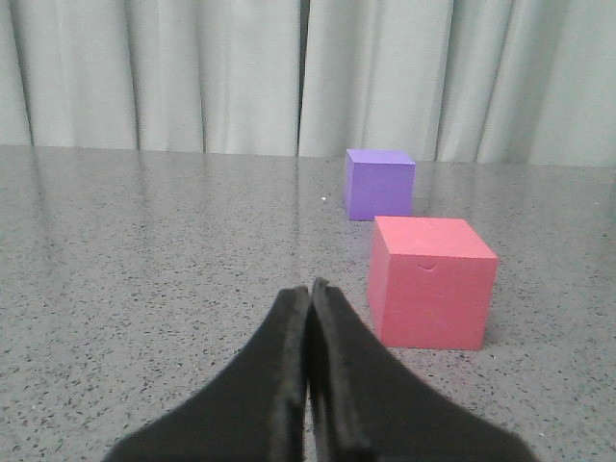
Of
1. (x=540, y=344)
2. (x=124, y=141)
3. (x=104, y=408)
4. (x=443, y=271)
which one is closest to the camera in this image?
(x=104, y=408)

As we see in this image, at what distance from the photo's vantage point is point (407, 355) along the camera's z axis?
0.270 metres

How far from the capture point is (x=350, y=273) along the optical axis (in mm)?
364

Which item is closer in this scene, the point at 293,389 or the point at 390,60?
the point at 293,389

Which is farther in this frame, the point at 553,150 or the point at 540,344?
the point at 553,150

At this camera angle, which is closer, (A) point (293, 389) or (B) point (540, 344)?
(A) point (293, 389)

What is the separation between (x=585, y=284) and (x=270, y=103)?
1.568ft

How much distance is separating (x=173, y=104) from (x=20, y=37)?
22.2 centimetres

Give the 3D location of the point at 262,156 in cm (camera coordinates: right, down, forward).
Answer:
(-7.1, -8.1, 72.0)

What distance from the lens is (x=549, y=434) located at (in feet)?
0.719

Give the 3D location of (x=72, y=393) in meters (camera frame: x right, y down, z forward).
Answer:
(-0.116, 0.090, 0.233)

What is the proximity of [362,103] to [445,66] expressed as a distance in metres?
0.128

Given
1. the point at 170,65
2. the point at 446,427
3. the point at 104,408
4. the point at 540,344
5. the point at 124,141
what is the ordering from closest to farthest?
the point at 446,427 < the point at 104,408 < the point at 540,344 < the point at 170,65 < the point at 124,141

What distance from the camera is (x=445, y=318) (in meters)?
0.270

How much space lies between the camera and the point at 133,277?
1.135 feet

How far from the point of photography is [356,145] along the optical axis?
74.5 centimetres

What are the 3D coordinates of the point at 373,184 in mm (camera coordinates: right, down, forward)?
(64, -25, 461)

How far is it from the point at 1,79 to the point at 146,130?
20.1 centimetres

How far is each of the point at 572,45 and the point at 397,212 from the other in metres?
0.437

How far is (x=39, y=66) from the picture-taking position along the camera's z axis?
2.207 ft

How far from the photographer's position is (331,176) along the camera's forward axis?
0.627 metres

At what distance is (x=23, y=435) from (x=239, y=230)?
250mm

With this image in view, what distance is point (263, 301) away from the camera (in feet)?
1.049
